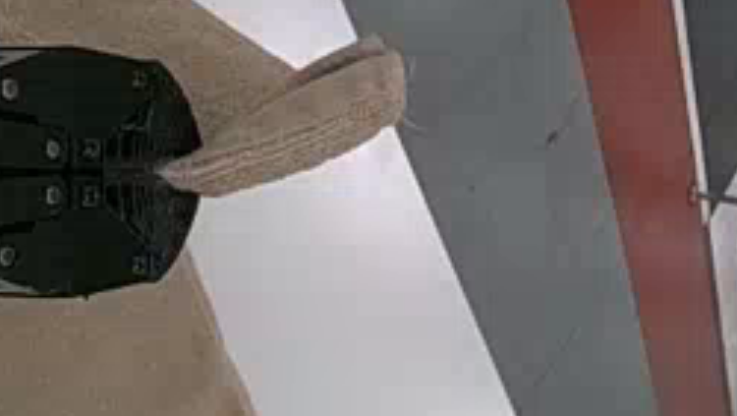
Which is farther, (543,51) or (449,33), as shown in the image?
(543,51)

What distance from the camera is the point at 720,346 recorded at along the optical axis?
12.162ft

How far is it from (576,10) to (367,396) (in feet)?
6.36

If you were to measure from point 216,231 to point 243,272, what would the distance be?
0.134 ft

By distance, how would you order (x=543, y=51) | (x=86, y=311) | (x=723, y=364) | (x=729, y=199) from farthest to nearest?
(x=723, y=364) > (x=729, y=199) > (x=543, y=51) > (x=86, y=311)

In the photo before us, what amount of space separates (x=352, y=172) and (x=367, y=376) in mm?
193

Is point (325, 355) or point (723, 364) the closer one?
point (325, 355)

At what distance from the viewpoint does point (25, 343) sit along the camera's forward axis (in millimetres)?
378

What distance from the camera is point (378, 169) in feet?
1.85

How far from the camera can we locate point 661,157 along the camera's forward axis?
280.5 cm

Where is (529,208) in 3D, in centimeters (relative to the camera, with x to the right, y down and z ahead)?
(54.6, -0.1, 213.9)

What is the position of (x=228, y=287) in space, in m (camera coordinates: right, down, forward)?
(-0.102, 0.058, 0.482)

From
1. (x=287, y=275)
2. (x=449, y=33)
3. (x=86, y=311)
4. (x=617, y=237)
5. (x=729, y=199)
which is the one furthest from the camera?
(x=729, y=199)

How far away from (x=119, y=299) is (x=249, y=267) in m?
0.10

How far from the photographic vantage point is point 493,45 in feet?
6.19

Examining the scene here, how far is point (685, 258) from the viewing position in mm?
3159

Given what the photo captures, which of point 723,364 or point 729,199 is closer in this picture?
point 729,199

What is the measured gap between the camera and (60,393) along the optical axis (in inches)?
15.70

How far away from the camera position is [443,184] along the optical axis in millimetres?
1824

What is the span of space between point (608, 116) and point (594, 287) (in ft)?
2.26

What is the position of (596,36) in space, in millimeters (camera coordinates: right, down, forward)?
(850, -637, 2286)

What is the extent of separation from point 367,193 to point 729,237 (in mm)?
3682

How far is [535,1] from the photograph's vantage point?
6.570ft
